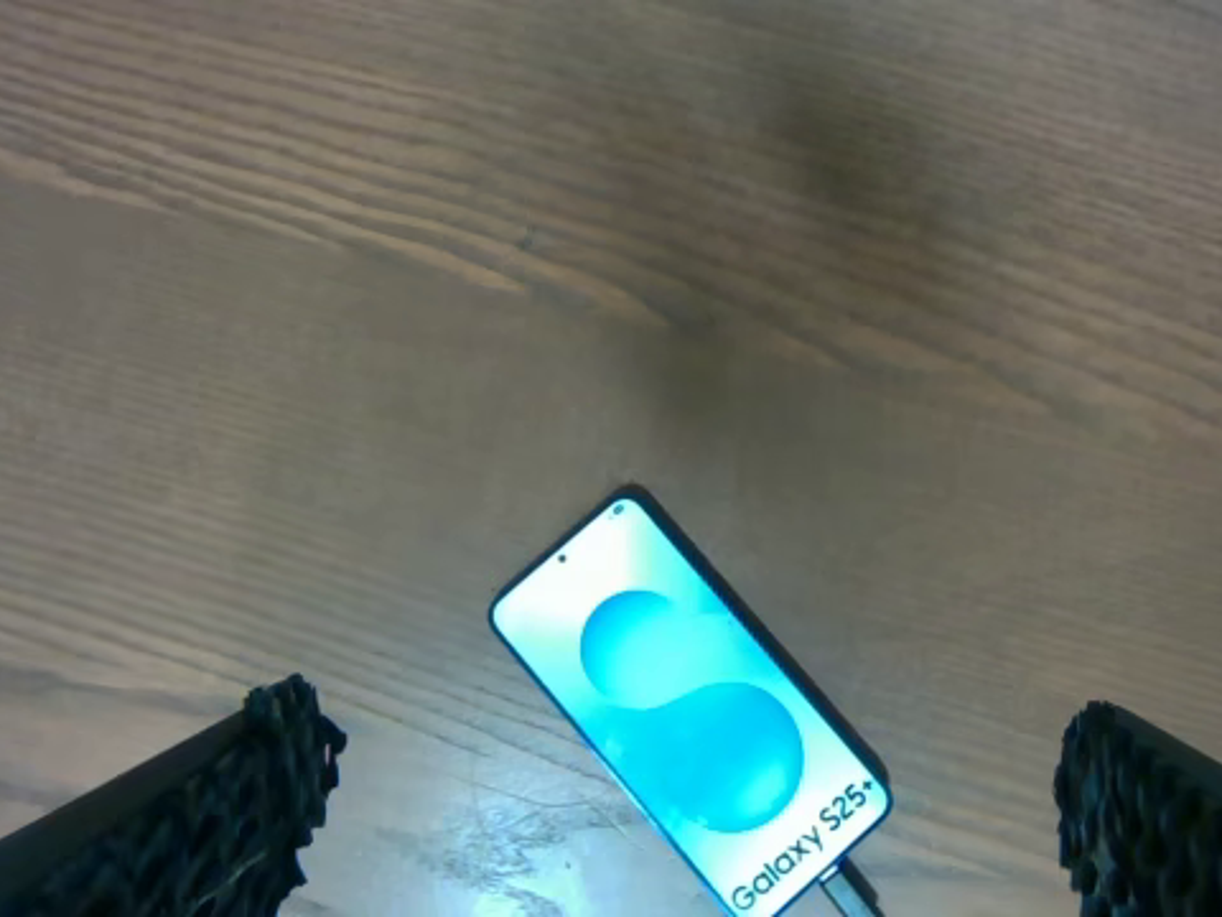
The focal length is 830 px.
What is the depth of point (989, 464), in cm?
33.5
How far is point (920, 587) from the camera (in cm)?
32.7
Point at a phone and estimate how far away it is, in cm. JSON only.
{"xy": [729, 750], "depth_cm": 30.8}
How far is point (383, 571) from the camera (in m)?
0.324
